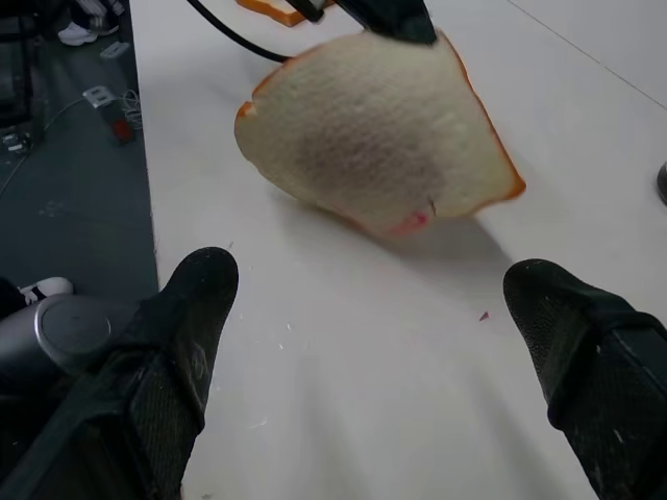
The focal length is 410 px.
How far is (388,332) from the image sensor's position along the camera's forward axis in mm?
213

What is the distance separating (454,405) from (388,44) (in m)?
0.174

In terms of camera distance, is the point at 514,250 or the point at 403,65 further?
the point at 514,250

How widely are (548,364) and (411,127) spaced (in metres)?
0.132

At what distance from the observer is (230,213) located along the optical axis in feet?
0.886

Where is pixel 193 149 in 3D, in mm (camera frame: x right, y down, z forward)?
(-104, -78, 313)

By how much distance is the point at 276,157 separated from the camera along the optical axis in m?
0.219

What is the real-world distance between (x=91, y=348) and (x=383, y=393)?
10.65 inches

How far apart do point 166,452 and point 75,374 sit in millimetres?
320

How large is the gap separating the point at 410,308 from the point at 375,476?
83 mm

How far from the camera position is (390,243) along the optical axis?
244 millimetres

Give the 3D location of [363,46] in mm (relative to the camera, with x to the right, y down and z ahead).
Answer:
(16, -97, 193)

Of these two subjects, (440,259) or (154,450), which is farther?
(440,259)

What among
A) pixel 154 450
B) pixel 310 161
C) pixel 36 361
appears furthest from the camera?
pixel 36 361

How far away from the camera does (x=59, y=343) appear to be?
0.331 metres

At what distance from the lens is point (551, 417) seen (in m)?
0.082

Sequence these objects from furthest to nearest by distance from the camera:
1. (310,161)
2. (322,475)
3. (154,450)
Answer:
(310,161) → (322,475) → (154,450)

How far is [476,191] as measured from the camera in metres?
0.194

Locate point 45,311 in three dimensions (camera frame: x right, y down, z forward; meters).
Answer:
(-0.238, 0.052, 0.340)

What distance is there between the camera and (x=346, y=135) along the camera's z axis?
0.197 metres

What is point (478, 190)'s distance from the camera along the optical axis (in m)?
0.193

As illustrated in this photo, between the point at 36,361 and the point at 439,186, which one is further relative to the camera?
the point at 36,361

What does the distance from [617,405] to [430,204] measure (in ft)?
0.471
